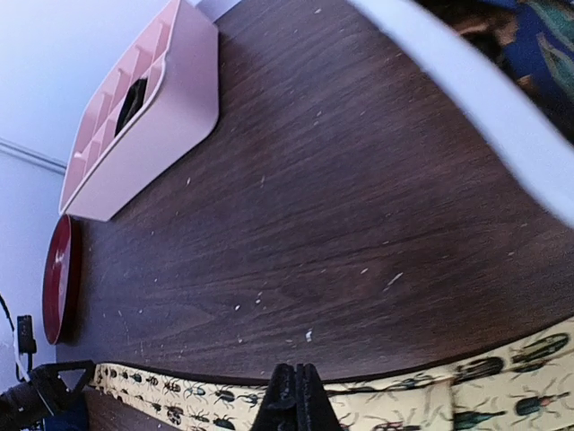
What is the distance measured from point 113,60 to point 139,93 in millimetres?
287

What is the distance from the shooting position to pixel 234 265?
9.38 inches

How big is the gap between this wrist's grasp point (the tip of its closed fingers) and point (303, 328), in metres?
0.098

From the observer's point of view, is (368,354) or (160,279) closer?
(368,354)

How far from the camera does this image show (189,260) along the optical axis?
0.274m

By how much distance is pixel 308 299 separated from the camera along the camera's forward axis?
192 millimetres

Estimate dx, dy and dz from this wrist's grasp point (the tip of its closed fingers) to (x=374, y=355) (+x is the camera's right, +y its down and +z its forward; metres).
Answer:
(0.046, 0.026, 0.065)

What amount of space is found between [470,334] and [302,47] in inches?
10.71

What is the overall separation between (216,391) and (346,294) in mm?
128

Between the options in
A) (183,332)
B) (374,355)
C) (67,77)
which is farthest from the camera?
(67,77)

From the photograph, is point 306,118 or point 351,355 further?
point 306,118

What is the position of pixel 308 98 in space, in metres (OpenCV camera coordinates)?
(0.014, -0.095, 0.240)

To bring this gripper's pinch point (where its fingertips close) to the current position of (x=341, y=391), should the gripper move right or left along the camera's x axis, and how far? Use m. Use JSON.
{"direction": "right", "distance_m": 0.028}

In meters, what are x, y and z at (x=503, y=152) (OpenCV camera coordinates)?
(0.120, -0.035, 0.141)

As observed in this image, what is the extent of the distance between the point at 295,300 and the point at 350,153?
0.105 meters

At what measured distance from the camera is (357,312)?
0.561ft

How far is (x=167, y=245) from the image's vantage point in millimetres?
304

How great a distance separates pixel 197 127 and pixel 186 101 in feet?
0.107

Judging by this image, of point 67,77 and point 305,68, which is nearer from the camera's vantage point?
point 305,68

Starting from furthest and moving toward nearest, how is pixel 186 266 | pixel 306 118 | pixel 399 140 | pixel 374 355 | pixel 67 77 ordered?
pixel 67 77, pixel 186 266, pixel 306 118, pixel 399 140, pixel 374 355

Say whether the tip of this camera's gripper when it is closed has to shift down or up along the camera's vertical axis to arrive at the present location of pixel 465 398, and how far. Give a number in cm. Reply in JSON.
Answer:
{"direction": "down", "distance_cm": 3.9}

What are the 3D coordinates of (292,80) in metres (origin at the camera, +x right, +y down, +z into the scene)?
(0.001, -0.120, 0.257)

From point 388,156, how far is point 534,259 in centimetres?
10.8

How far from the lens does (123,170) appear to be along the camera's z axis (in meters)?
0.315

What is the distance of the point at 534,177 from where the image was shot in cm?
12.7

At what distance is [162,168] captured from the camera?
1.092 feet

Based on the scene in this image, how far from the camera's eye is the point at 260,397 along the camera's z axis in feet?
0.585
